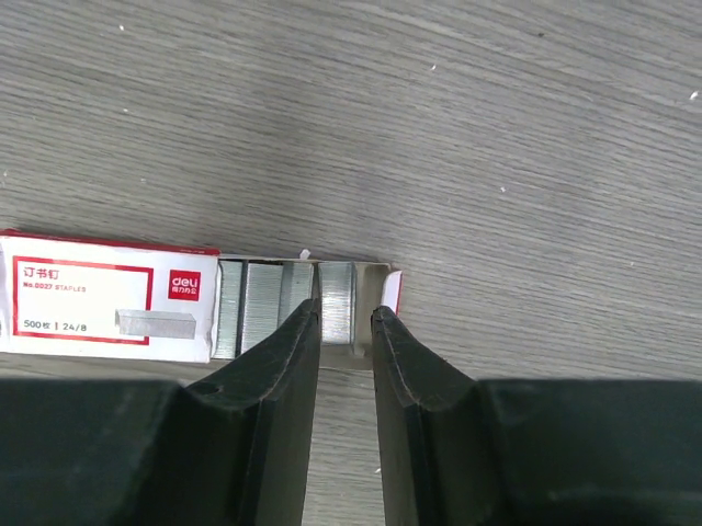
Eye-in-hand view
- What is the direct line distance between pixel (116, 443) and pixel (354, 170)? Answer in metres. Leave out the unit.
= 0.137
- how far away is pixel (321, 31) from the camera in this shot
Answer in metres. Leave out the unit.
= 0.149
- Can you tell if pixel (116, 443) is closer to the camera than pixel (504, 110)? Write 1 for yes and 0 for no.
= 1
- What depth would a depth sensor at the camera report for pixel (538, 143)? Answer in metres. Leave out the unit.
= 0.168
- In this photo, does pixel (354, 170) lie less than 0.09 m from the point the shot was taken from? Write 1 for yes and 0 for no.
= 0
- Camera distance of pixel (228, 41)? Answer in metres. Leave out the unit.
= 0.144
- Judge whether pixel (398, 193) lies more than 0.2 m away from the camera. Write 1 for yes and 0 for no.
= 0
